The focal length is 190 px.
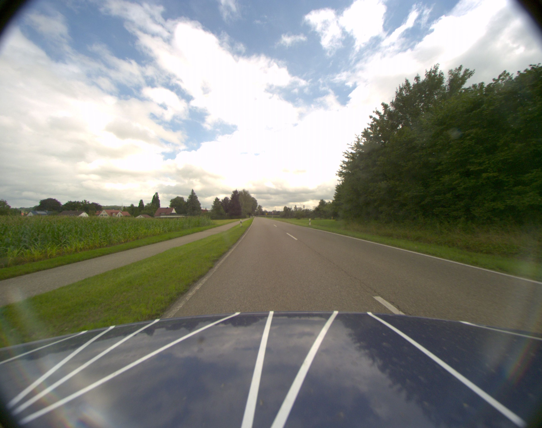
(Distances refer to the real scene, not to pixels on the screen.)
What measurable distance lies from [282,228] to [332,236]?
29.9 ft

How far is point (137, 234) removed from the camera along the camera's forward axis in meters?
15.7

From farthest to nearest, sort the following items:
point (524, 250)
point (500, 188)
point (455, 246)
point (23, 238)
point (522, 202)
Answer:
point (23, 238) > point (500, 188) > point (455, 246) > point (522, 202) > point (524, 250)

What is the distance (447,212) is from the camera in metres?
9.75

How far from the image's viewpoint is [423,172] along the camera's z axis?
10890mm

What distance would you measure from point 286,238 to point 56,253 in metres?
11.2

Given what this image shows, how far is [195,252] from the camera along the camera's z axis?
9220mm

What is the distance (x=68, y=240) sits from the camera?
10156mm

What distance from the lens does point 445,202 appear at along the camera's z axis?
972 centimetres

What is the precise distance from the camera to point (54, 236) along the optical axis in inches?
371

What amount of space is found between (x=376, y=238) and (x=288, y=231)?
23.8 ft

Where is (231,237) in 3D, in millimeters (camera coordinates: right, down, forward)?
(-2879, 1526, 13378)

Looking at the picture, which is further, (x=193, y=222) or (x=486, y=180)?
(x=193, y=222)

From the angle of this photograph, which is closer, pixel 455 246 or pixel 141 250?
pixel 455 246

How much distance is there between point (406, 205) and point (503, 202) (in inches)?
268

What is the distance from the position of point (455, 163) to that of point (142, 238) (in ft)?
62.0

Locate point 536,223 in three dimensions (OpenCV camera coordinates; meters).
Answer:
(9.35, 0.26, 6.74)

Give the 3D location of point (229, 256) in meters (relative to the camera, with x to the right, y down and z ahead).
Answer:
(-1.73, 1.65, 7.71)

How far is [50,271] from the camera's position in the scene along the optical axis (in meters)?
6.68

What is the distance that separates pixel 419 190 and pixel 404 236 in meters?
3.14

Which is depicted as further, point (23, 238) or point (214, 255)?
point (23, 238)

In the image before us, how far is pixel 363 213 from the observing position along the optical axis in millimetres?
18657

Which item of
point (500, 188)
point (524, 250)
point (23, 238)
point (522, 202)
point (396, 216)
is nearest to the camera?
point (524, 250)
